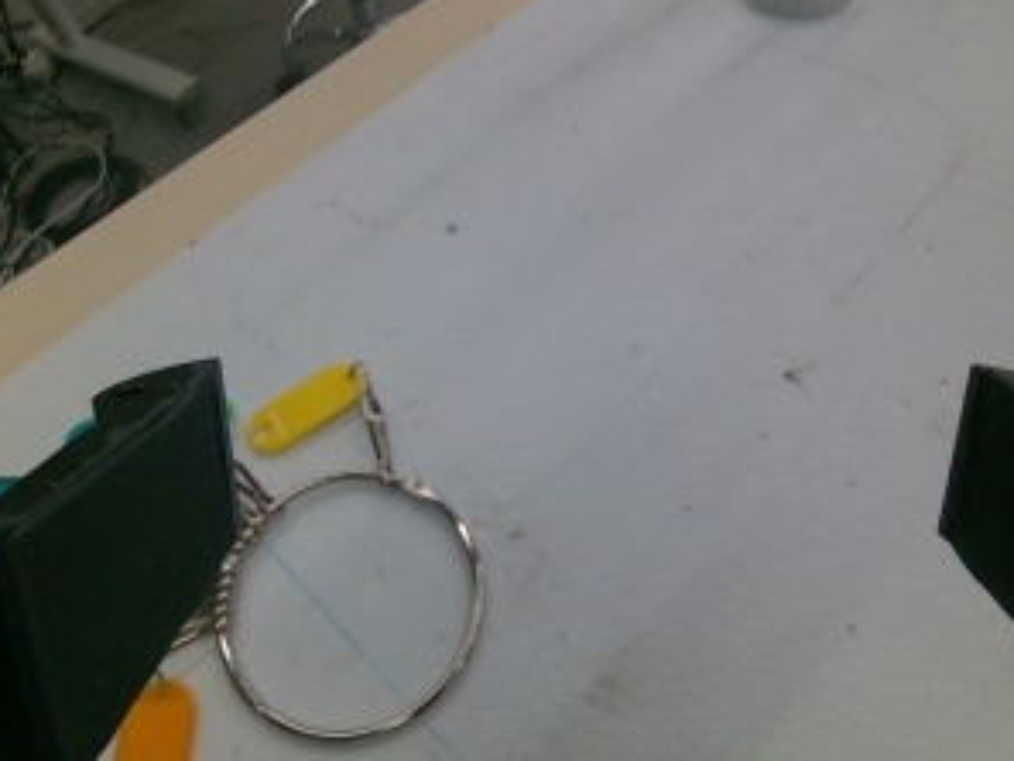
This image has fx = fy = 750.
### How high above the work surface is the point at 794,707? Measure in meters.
It's 0.000 m up.

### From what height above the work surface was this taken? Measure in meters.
The camera is at 0.242 m.

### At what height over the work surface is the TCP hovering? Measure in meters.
I'd estimate 0.143 m.

